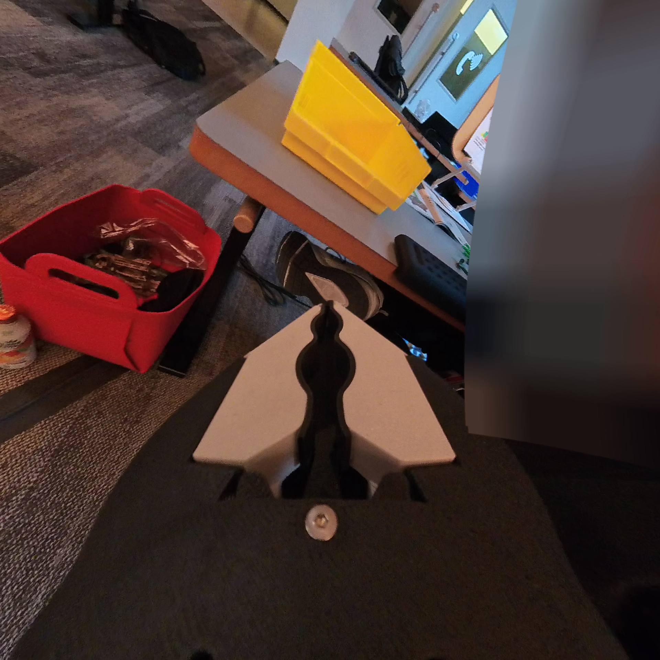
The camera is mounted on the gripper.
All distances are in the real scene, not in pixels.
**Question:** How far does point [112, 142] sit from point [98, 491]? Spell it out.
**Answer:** One hundred thirty-eight centimetres

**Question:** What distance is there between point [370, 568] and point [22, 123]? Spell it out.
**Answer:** One hundred sixty-five centimetres

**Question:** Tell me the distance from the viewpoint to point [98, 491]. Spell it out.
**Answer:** Sixty centimetres

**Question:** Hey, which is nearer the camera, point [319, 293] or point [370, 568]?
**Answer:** Point [370, 568]

